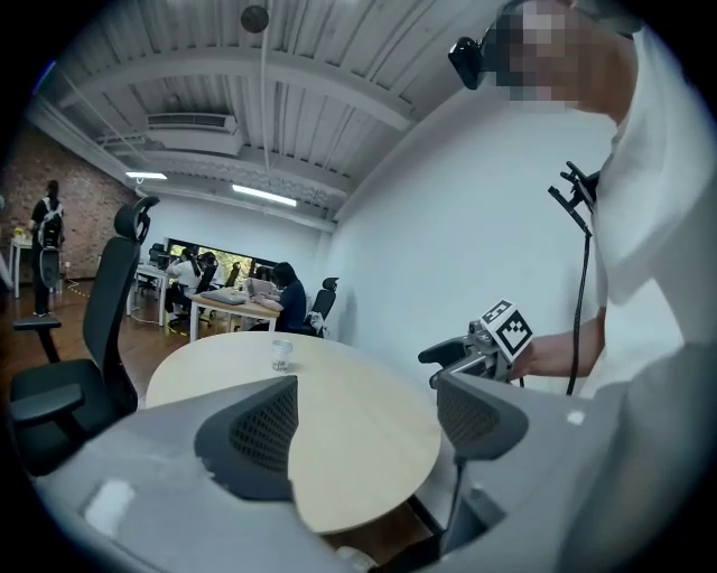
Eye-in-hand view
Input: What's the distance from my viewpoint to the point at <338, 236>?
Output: It's 316.3 centimeters away.
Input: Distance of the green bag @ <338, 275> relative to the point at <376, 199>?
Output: I can't answer that: there isn't a green bag in the photo.
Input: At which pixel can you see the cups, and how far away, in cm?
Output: <281, 356>, 53.3 centimeters
